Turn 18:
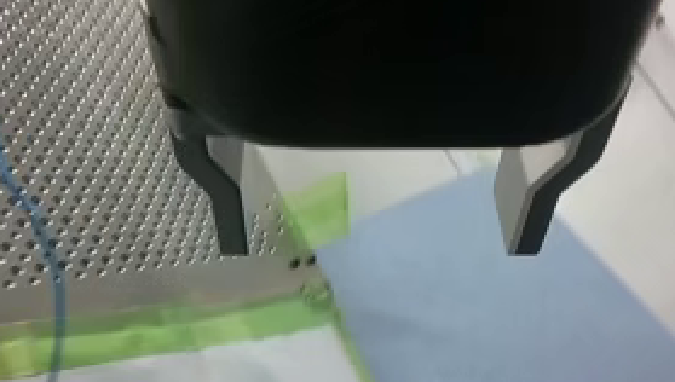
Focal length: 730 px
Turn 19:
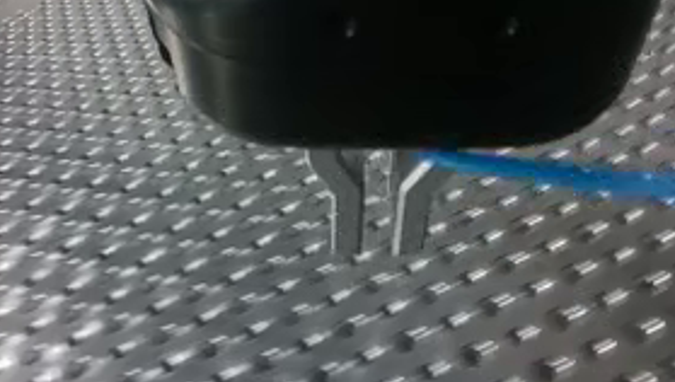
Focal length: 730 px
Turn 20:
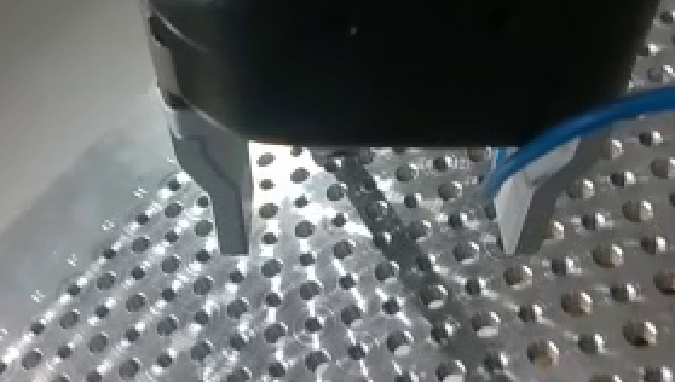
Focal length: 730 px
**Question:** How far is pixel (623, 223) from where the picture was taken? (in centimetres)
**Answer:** 24.5

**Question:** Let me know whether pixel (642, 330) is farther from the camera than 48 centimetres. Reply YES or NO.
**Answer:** NO

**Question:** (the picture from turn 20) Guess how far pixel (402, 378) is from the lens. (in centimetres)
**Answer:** 23.3

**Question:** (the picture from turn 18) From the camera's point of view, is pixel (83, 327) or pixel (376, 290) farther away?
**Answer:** pixel (376, 290)

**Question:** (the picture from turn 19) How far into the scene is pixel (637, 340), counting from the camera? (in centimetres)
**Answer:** 20.1

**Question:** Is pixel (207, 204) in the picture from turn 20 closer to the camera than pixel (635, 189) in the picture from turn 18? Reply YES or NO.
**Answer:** YES

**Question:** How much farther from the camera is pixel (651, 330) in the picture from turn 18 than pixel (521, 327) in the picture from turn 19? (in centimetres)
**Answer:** 83.2

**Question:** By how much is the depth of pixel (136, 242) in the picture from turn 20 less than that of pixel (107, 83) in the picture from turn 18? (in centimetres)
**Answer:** 43.3

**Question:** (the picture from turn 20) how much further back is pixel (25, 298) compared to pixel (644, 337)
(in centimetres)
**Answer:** 8.3

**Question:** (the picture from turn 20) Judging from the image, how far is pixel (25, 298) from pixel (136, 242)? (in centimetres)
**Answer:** 5.1

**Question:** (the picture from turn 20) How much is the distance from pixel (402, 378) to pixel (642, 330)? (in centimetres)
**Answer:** 7.3

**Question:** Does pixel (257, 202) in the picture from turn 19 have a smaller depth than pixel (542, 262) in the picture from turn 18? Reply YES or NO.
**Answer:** YES

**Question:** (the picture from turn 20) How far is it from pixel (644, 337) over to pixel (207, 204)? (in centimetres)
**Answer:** 17.4

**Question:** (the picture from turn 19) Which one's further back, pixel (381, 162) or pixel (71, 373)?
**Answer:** pixel (381, 162)

